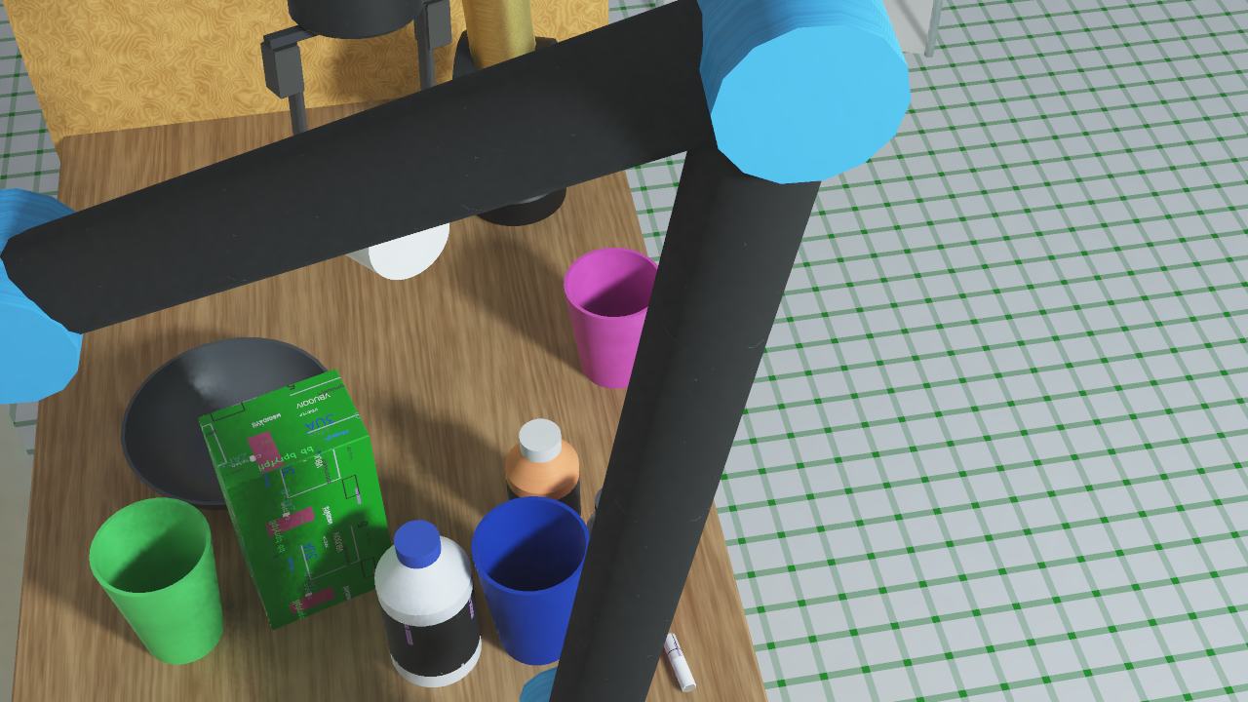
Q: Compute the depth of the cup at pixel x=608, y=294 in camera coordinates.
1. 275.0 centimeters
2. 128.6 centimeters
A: 2. 128.6 centimeters
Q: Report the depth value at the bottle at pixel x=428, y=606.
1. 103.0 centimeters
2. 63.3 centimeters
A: 1. 103.0 centimeters
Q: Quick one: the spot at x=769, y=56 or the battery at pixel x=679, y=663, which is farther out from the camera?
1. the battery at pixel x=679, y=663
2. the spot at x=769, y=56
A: 1. the battery at pixel x=679, y=663
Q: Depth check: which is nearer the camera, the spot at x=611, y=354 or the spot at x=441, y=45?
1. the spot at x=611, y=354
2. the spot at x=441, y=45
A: 2. the spot at x=441, y=45
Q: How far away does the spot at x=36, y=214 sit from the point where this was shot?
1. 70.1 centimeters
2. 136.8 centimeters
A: 1. 70.1 centimeters
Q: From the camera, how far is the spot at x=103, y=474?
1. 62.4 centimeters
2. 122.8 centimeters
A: 2. 122.8 centimeters
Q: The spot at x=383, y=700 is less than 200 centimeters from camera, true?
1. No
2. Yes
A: 2. Yes
